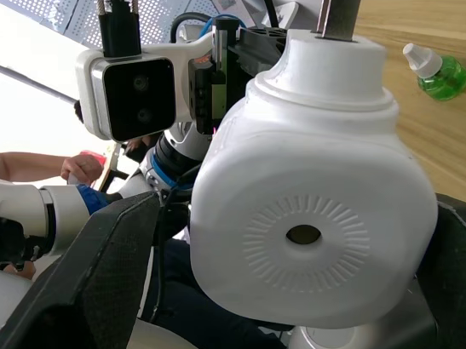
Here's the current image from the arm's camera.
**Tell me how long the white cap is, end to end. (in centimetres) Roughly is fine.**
5

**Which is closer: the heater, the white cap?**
heater

